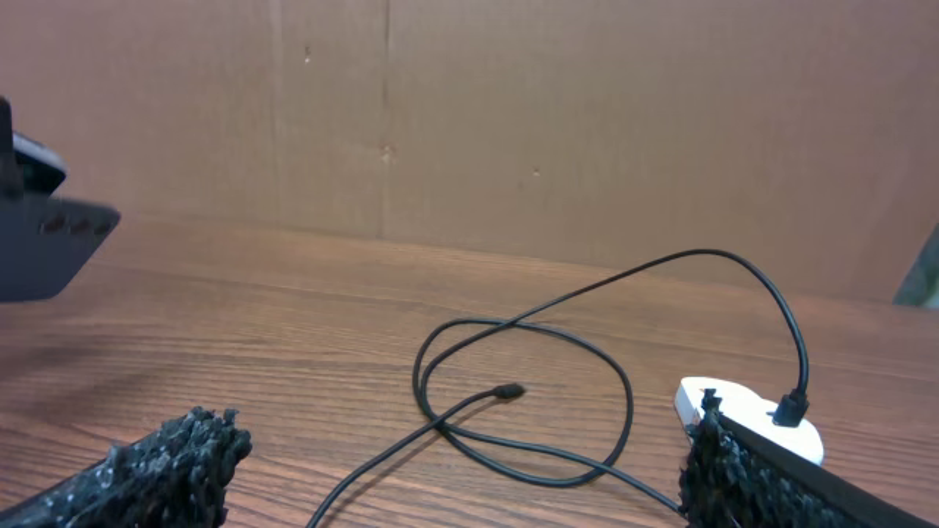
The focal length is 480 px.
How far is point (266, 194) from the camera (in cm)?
65.1
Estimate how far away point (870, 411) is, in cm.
40.0
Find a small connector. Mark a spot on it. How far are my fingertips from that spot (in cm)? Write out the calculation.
Where the fingertips would meet: at (464, 436), depth ≈ 9.5 cm
Small connector: at (794, 404), depth ≈ 28.3 cm
Forward = object depth − fingertip depth = 28.3 − 9.5 = 18.8 cm
Right of the fingertips ≈ 19.8 cm
Down from the fingertips ≈ 5.1 cm
Total distance = √(forward² + right² + down²) = √(18.8² + 19.8² + 5.1²) = 27.8 cm
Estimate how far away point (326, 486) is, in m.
0.294
